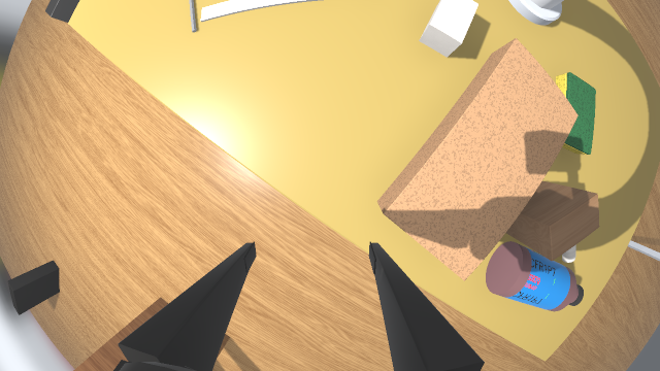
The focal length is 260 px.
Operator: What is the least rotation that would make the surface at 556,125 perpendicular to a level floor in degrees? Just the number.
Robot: 90
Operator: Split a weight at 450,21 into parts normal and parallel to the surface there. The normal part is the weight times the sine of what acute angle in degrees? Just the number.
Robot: 90
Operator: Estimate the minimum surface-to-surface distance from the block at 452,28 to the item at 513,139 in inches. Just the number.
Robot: 1.4
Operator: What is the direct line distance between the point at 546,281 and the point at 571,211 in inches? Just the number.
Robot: 3.6
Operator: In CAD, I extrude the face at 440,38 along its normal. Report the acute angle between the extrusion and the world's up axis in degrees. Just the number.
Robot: 90
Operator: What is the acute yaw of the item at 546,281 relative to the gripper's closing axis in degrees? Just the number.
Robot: 23
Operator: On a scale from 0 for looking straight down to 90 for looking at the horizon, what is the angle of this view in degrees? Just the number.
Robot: 9
